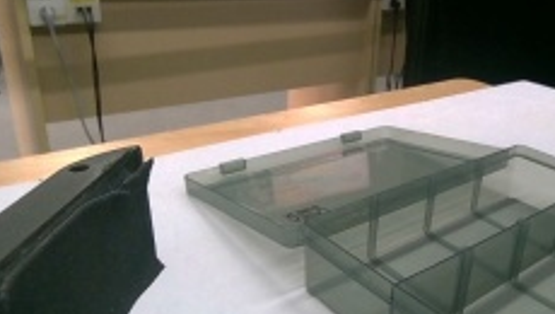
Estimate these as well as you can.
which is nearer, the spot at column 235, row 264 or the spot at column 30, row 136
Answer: Pretty sure it's the spot at column 235, row 264.
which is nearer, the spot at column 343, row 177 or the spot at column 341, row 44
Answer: Pretty sure it's the spot at column 343, row 177.
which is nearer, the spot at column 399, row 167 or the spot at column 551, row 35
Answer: Pretty sure it's the spot at column 399, row 167.
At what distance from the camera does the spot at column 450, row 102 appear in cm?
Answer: Somewhere near 58.6 cm.
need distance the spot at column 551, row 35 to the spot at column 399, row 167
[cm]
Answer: Estimated: 80.1 cm.
